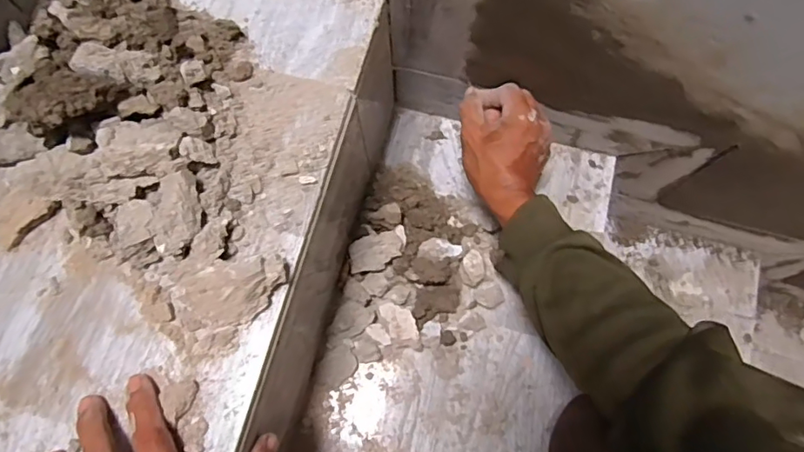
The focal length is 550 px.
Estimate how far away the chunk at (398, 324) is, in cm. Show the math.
Edges: (389, 302), (409, 340)
Actual size ≈ 4.2 cm
Size in the image = sqrt((409 - 389)^2 + (340 - 302)^2) = 43 px
Distance = focal length * actual size / size in the image = 550 * 4.2 / 43 = 53.7 cm
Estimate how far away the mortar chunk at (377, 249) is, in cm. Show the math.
Edges: (348, 260), (405, 243)
Actual size ≈ 6.0 cm
Size in the image = sqrt((405 - 348)^2 + (260 - 243)^2) = 59 px
Distance = focal length * actual size / size in the image = 550 * 6.0 / 59 = 55.9 cm
